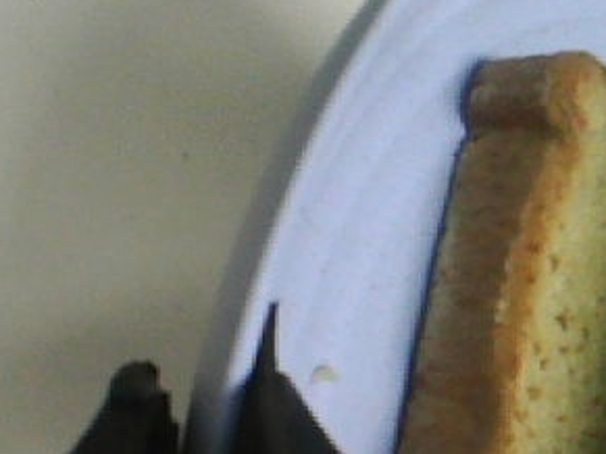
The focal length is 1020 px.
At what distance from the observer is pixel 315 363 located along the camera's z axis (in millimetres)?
157

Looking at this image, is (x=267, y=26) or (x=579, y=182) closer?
(x=579, y=182)

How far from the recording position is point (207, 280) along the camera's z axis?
28.4cm

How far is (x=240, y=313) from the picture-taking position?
11.1 centimetres

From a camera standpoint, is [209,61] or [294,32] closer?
[209,61]

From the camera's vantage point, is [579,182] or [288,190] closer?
[288,190]

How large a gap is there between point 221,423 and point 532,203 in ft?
0.261

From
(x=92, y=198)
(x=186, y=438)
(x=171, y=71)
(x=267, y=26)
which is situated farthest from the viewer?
(x=267, y=26)

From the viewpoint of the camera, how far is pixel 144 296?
267mm

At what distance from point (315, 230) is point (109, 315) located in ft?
0.381

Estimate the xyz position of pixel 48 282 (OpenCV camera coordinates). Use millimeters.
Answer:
(-62, 14, 247)

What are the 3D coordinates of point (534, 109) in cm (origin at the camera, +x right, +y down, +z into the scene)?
(3.8, -1.9, 17.1)

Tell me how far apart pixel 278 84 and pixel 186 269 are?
78 millimetres

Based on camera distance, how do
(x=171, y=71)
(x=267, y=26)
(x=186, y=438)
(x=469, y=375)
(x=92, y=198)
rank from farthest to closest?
1. (x=267, y=26)
2. (x=171, y=71)
3. (x=92, y=198)
4. (x=469, y=375)
5. (x=186, y=438)

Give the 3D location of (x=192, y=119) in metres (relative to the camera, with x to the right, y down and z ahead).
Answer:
(-0.032, -0.031, 0.295)

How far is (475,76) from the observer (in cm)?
18.3

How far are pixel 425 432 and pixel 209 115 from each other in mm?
154

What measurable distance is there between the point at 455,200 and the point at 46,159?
11.9 cm

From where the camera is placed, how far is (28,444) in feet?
0.761

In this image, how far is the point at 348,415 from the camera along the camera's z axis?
0.165 m

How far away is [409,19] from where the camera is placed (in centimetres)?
15.8

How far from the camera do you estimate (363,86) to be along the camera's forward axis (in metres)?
0.156

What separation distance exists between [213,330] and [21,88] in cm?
16.0
